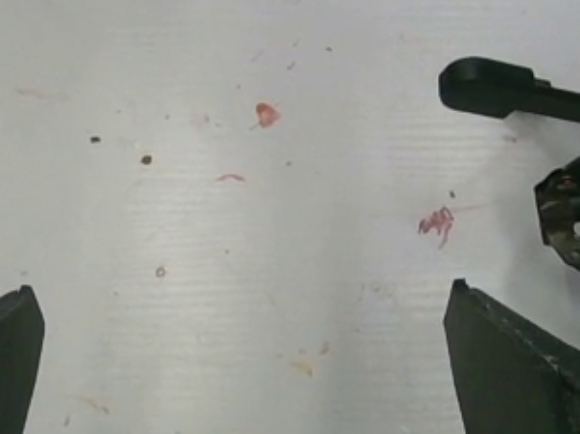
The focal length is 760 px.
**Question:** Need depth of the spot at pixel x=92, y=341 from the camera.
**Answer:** Roughly 31.4 cm

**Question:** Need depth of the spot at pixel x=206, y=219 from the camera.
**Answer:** Roughly 33.0 cm

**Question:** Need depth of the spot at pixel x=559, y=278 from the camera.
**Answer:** Roughly 30.0 cm

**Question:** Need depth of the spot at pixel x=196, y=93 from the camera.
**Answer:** Roughly 35.7 cm

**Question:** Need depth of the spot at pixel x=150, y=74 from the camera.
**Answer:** Roughly 36.5 cm

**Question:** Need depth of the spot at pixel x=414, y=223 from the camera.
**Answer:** Roughly 31.7 cm

